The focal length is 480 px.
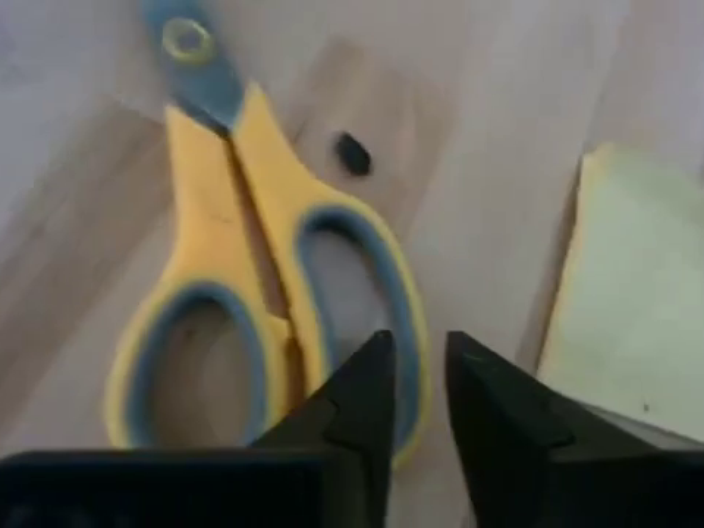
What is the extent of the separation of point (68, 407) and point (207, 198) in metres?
0.057

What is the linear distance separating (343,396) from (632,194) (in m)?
0.139

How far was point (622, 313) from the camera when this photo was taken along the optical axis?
0.151 metres

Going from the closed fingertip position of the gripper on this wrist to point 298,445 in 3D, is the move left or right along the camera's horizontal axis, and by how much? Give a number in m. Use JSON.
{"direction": "left", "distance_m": 0.023}

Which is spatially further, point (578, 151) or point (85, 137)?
point (578, 151)

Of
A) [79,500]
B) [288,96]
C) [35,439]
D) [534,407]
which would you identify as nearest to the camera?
[79,500]

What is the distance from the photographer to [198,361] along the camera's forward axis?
0.383 ft

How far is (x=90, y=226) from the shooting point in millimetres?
117

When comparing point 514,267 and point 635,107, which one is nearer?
point 514,267

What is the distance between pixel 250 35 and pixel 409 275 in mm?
81

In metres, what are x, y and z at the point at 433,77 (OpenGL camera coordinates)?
(0.026, 0.059, -0.147)

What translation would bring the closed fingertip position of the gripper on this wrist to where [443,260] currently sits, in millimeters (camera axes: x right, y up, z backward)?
(11, 21, -30)

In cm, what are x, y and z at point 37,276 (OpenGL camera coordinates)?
(-7.2, -0.3, -11.3)

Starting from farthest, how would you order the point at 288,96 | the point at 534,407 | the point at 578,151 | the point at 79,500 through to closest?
the point at 578,151, the point at 288,96, the point at 534,407, the point at 79,500

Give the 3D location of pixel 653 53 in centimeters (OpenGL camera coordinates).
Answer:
(11.4, 8.0, -17.3)

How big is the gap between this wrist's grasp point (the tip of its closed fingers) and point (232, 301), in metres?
0.046

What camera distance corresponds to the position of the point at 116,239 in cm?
11.8

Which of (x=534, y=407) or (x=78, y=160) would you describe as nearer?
(x=534, y=407)

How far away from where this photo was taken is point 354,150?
13.6cm

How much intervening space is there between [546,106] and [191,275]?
125mm

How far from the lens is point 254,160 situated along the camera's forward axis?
122 millimetres

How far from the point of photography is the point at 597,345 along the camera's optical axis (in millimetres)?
147

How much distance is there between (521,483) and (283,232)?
0.261ft

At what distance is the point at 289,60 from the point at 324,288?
6.6cm

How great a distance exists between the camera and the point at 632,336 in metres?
0.151

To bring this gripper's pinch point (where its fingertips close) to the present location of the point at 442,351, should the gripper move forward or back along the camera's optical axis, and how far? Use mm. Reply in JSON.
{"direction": "forward", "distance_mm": 26}

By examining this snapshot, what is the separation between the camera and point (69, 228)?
0.381 feet
